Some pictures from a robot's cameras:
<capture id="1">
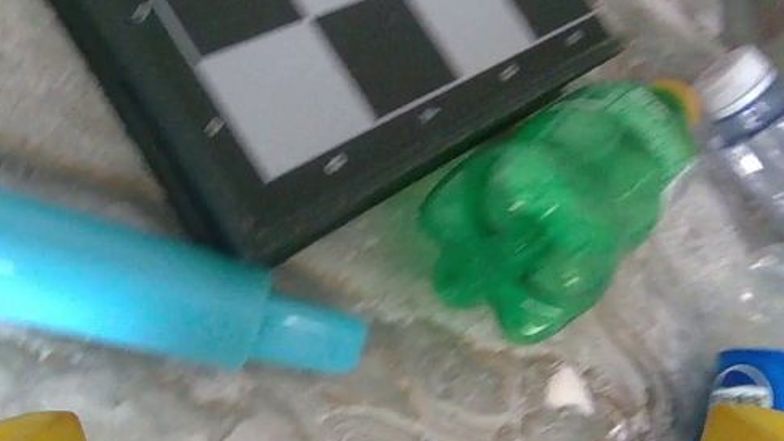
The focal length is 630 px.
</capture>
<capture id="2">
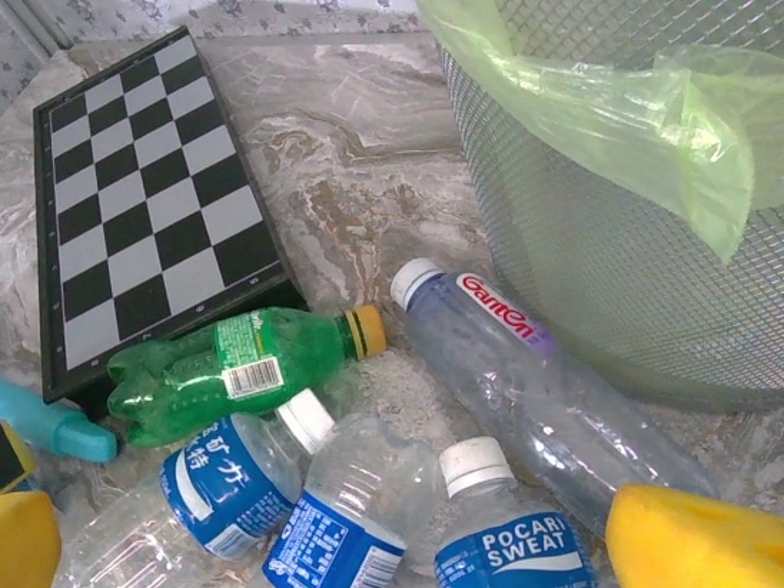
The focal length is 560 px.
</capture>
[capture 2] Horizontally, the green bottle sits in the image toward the left.
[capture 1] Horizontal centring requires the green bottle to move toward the left.
